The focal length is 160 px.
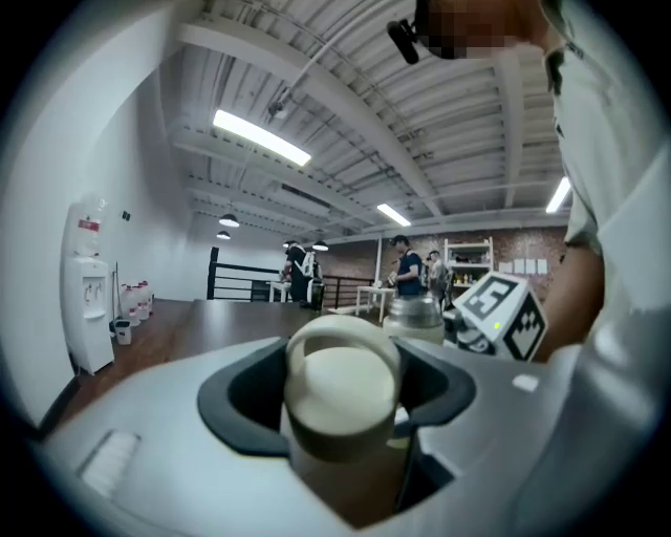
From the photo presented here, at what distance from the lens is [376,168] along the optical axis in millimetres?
2528

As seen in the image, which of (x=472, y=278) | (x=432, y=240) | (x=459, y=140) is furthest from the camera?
(x=432, y=240)

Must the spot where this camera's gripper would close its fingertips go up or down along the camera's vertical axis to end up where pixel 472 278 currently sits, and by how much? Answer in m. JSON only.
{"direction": "down", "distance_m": 0.264}

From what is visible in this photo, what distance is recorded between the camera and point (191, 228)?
4.364 metres

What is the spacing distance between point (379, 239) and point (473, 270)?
2828mm

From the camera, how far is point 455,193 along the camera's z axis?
2206mm

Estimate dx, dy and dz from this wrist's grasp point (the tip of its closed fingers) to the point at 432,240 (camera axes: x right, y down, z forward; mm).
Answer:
(2512, -662, 3660)

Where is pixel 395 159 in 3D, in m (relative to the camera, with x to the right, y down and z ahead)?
(0.790, -1.392, 1.822)

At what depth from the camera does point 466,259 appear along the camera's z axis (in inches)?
109.09

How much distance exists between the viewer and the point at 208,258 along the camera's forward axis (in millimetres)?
4837

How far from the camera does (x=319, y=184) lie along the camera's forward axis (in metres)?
3.180

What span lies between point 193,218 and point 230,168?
3.329 m

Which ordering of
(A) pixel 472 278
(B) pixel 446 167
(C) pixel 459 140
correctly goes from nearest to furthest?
1. (C) pixel 459 140
2. (B) pixel 446 167
3. (A) pixel 472 278

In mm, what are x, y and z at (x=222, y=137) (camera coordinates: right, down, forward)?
(-1835, -2034, 1809)

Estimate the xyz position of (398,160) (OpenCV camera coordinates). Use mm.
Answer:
(840, -1390, 1835)

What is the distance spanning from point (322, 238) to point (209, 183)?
162.47 inches

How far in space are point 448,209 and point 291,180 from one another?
12.149ft

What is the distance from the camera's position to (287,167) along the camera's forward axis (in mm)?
2681

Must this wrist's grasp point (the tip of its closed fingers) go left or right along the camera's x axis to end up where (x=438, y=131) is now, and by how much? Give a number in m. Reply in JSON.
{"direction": "right", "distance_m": 1.329}

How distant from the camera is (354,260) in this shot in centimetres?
550.6

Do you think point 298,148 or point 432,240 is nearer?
point 298,148

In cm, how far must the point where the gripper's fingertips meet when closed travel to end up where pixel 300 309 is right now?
95.5

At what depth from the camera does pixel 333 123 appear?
1.676 meters

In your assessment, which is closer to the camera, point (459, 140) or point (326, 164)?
point (459, 140)

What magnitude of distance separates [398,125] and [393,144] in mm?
266

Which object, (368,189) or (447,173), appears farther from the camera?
(368,189)

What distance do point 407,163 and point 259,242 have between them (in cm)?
543.1
